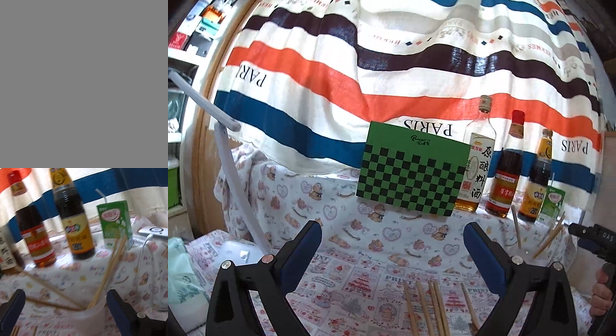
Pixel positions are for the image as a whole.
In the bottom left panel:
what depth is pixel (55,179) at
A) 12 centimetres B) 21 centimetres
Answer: B
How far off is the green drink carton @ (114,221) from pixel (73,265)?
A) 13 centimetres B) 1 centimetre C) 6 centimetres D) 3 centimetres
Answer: A
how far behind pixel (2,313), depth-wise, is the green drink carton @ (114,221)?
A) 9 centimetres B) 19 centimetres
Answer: B
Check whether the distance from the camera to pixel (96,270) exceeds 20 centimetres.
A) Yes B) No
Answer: A
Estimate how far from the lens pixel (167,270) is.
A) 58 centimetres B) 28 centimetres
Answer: B
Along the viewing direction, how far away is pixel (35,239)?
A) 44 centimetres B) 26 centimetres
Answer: B
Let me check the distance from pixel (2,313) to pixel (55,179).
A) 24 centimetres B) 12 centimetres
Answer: A
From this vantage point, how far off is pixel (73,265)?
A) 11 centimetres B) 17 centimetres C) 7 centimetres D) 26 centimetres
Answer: D
